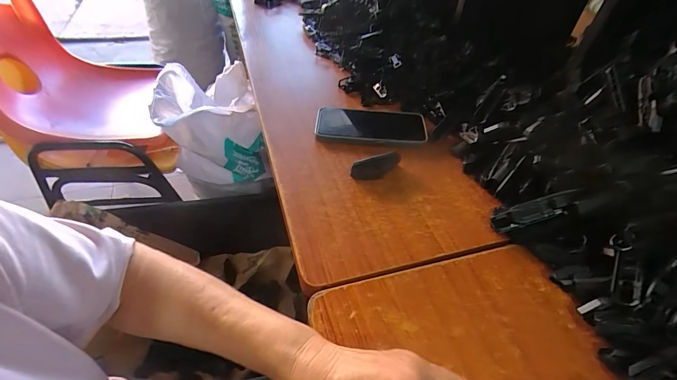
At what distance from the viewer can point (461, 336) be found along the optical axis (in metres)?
0.326

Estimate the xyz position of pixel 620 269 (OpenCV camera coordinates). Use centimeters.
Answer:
(26.9, 7.6, 33.4)

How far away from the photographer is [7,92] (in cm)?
77.9

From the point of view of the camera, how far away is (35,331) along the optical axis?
218 mm

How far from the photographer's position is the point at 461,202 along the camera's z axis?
45.0 centimetres

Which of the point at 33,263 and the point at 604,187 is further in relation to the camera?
the point at 604,187

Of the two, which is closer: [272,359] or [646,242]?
[272,359]

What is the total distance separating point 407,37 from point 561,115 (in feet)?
1.057

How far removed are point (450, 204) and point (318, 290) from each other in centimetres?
20.6

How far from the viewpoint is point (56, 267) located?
0.799 ft

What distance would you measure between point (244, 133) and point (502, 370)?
68.1cm

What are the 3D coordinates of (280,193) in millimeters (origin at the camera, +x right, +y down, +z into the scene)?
(-72, 5, 437)

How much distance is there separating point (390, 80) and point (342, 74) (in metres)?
0.104

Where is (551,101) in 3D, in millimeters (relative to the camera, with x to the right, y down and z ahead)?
(299, -124, 493)

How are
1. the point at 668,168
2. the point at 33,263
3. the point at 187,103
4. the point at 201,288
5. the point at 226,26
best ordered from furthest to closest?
the point at 226,26 > the point at 187,103 > the point at 668,168 > the point at 201,288 > the point at 33,263

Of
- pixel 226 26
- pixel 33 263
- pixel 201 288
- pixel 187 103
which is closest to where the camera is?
pixel 33 263

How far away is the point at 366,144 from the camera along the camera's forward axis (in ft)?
1.683

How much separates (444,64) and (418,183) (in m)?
0.284

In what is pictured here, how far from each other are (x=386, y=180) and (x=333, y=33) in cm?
44.2

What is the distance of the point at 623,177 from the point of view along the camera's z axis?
13.90 inches

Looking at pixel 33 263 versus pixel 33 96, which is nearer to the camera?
pixel 33 263

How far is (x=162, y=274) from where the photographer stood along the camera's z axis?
30.5cm

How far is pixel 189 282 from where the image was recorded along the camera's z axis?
303mm
